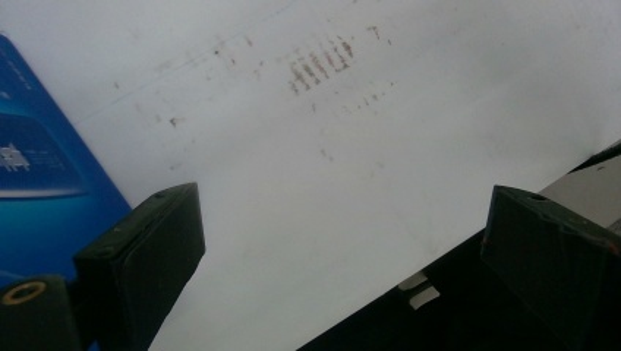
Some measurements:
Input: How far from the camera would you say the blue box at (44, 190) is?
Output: around 19.6 cm
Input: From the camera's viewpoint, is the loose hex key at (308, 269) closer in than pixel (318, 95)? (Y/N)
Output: I don't see any loose hex key in this image.
